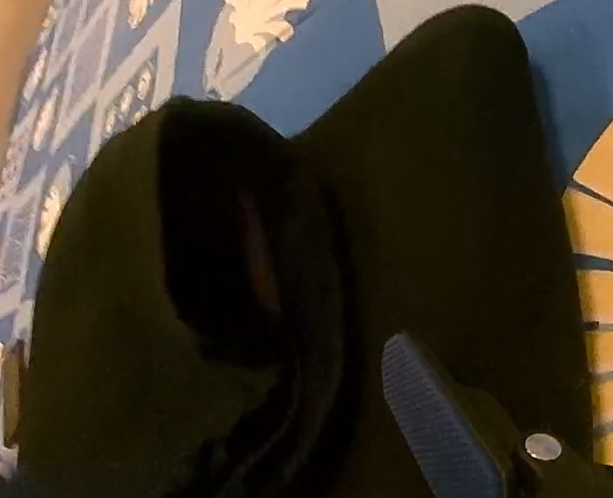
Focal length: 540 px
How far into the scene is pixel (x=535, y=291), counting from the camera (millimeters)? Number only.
125
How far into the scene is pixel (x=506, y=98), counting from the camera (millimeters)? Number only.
144
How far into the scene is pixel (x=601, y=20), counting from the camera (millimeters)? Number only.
150
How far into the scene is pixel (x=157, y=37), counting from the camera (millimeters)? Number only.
500
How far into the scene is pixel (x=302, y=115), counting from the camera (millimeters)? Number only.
273
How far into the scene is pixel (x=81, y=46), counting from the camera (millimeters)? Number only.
805
